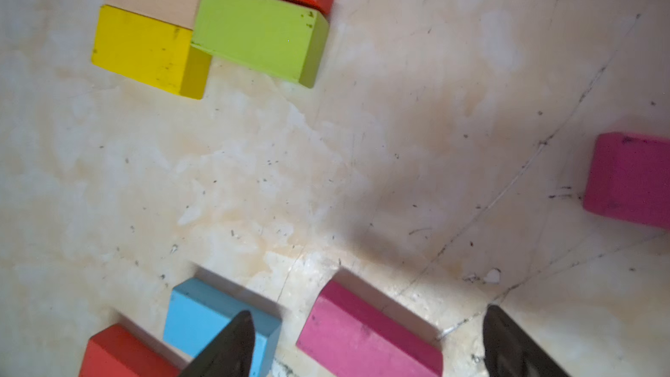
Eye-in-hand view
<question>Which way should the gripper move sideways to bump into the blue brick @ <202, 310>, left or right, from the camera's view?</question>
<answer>Left</answer>
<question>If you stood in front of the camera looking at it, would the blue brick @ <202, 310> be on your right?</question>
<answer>Yes</answer>
